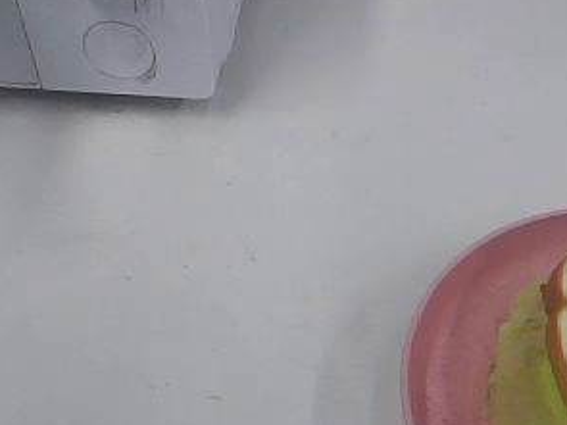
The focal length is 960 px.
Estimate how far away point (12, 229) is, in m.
0.48
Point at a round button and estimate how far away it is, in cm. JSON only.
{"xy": [120, 49], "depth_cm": 49.3}
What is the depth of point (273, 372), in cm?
42.6
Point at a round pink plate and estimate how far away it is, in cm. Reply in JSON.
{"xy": [448, 356], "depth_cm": 42.1}
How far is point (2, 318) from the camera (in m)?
0.44
